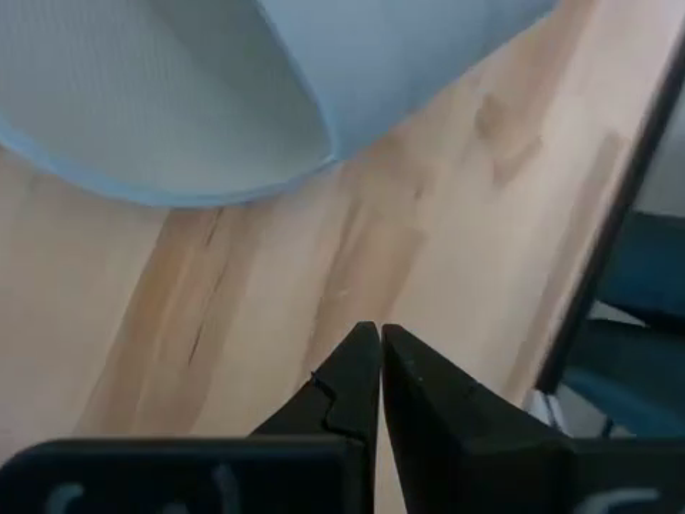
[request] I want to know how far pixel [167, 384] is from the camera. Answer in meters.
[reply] 0.155
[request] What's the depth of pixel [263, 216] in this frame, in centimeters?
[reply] 16.2
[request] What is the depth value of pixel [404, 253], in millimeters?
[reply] 198
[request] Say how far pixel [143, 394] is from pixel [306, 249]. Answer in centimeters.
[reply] 7.5
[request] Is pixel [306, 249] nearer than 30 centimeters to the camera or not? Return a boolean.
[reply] True
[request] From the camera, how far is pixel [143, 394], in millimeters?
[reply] 151
